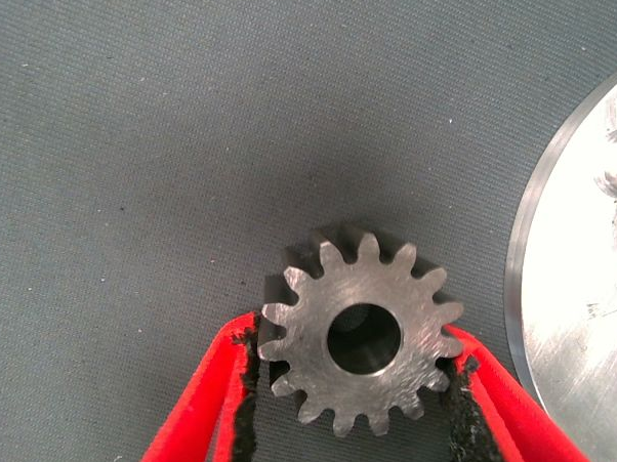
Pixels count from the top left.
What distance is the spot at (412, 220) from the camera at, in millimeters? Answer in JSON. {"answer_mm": 102}
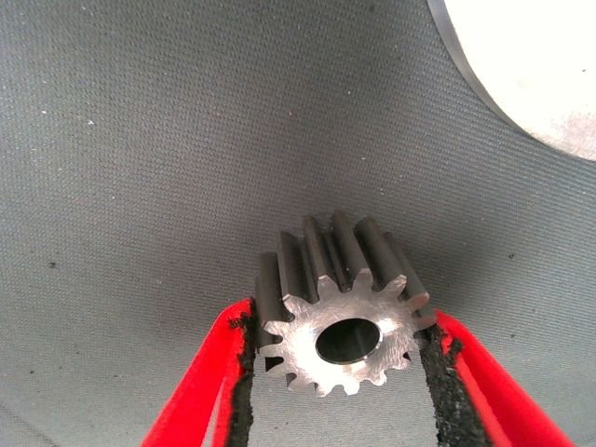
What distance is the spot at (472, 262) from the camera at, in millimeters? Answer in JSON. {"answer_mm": 109}
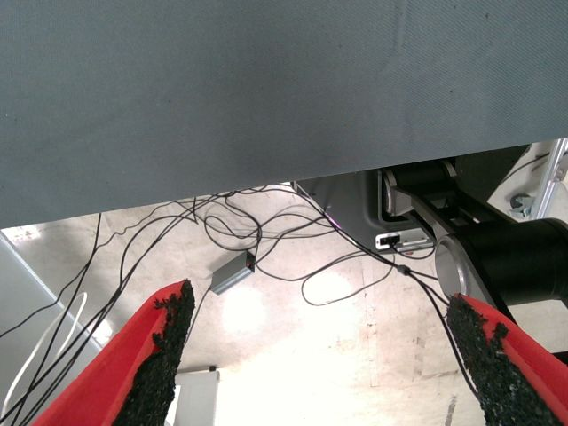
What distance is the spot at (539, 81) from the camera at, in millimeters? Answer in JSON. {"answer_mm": 196}
